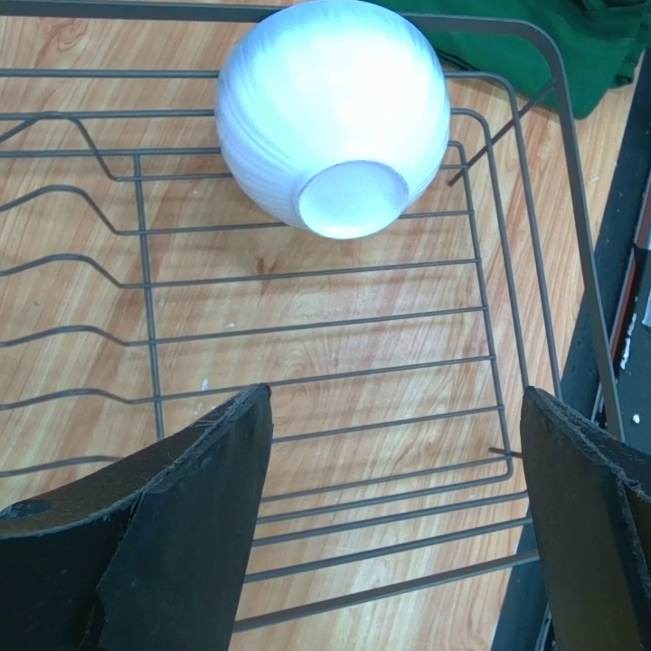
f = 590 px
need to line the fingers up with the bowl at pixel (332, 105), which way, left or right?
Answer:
left
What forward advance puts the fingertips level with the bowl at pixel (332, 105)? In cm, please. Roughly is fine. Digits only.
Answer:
15
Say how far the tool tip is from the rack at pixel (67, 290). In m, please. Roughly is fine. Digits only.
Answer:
0.26
